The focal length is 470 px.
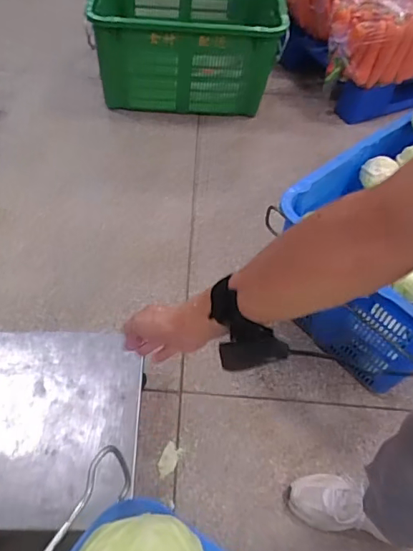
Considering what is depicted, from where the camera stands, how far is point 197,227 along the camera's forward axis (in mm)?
1412

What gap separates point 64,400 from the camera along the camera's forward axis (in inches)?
37.38

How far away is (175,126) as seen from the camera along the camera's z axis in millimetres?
1670

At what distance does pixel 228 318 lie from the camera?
1.623ft

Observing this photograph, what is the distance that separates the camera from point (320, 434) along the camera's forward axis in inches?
42.62

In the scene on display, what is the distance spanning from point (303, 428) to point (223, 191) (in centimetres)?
76.3

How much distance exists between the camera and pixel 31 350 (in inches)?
39.21

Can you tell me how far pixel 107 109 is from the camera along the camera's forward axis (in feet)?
5.518

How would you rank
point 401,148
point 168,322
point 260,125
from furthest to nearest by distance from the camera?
1. point 260,125
2. point 401,148
3. point 168,322

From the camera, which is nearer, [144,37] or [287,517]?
[287,517]

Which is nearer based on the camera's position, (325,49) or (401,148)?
(401,148)

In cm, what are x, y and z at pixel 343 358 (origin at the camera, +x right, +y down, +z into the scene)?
(33.2, 20.2, 115.4)

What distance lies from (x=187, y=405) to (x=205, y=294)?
64.2 centimetres

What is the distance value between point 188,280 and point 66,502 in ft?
2.155

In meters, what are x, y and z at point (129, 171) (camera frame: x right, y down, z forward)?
(-0.255, -0.341, 1.511)

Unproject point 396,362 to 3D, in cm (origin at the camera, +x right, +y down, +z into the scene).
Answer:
(40.1, 18.3, 100.7)

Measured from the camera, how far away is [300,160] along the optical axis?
166.5 cm

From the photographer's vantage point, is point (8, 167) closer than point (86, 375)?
No

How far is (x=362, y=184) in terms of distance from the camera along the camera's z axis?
1.196 meters

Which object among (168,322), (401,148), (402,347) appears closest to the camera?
(168,322)

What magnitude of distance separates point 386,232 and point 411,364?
73.0cm

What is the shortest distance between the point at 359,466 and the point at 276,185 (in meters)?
0.935

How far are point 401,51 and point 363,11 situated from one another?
7.19 inches
